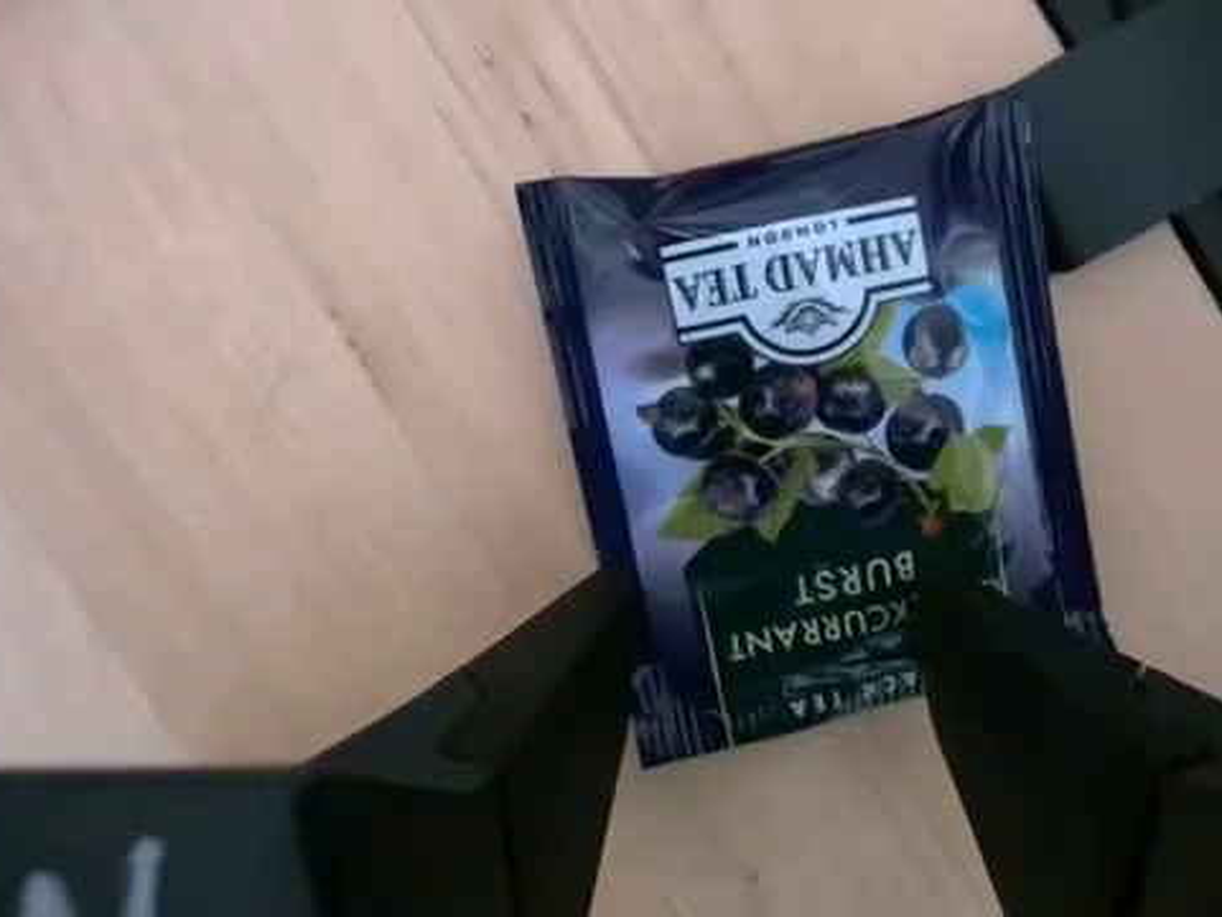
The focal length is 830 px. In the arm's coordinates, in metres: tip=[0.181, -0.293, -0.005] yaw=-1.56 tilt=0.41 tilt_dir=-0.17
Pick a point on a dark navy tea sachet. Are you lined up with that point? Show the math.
Dark navy tea sachet: pixel (813, 436)
Spot straight below the gripper: (780, 609)
Gap right in the image ≈ 0.002 m
Gap up in the image ≈ 0.022 m
Image right, in the arm's axes = (cos(yaw), sin(yaw)) = (cos(-1.56), sin(-1.56)) = (0.011, -1.000)
Image up, in the arm's axes = (-sin(yaw), cos(yaw)) = (1.000, 0.011)
Move = gap right × image right + gap up × image up = 0.002 × (0.011, -1.000) + 0.022 × (1.000, 0.011) = (0.022, -0.002) m
New position = tip + move = (0.181, -0.293) + (0.022, -0.002) = (0.203, -0.295) m
Distance to move = √(0.022² + (-0.002)²) = 0.022 m
Lined up (within 0.02 m)? 0.022 ≥ 0.02, so no
